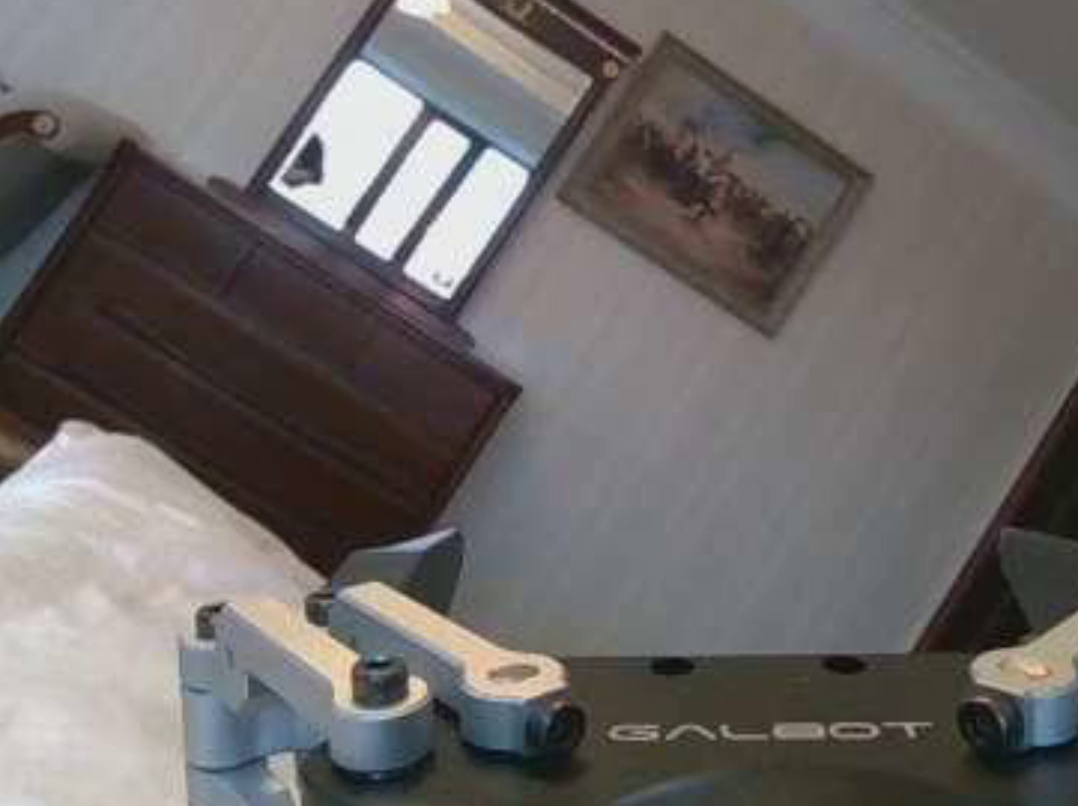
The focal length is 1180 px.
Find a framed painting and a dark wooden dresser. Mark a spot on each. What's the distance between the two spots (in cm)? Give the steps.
Framed painting: at (703, 177), depth ≈ 356.1 cm
Dark wooden dresser: at (177, 320), depth ≈ 286.8 cm
Difference across the image ≈ 136.4 cm
Depth difference = 356.1 − 286.8 = 69.3 cm
Distance = √(difference across the image² + depth difference²) = √(136.4² + 69.3²) = 153.0 cm
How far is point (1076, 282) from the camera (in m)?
3.810
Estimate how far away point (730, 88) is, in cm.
356.7
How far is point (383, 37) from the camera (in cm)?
335.0
